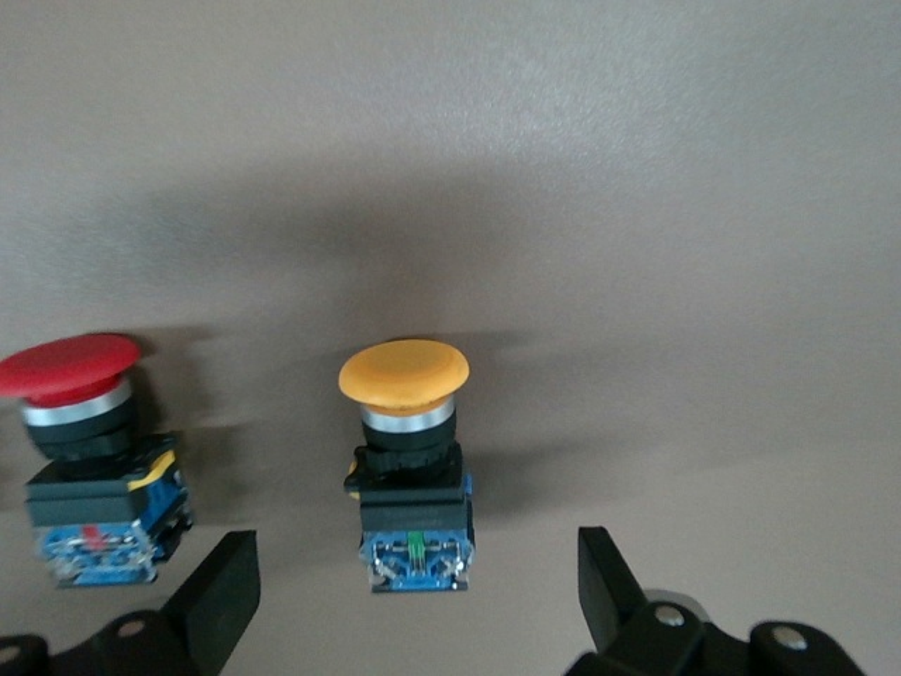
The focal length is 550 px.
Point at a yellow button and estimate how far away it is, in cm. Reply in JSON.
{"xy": [399, 376], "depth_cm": 16.2}
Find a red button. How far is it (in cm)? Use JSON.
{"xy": [64, 372], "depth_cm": 15.9}
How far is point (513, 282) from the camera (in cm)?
17.7
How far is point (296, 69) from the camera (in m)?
0.158
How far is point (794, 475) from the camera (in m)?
0.198
